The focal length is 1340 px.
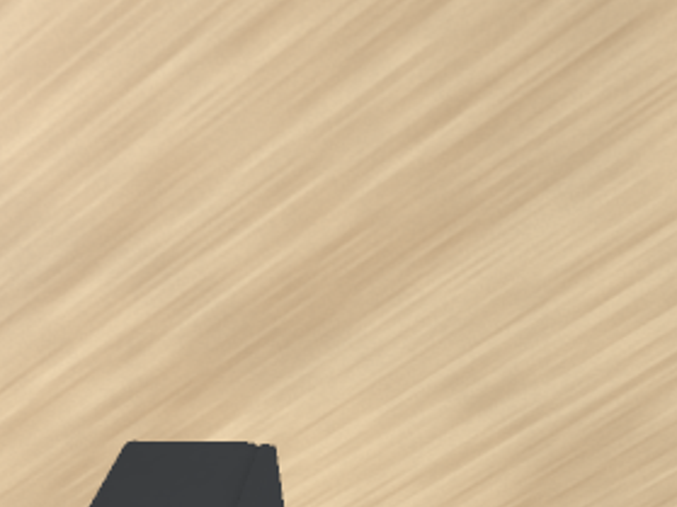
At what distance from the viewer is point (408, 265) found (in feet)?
0.768

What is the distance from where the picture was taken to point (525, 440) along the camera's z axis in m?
0.249

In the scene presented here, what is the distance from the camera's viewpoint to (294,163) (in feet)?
0.747

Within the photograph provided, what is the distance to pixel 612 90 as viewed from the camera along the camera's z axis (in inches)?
8.32

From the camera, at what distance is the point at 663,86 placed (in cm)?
20.9
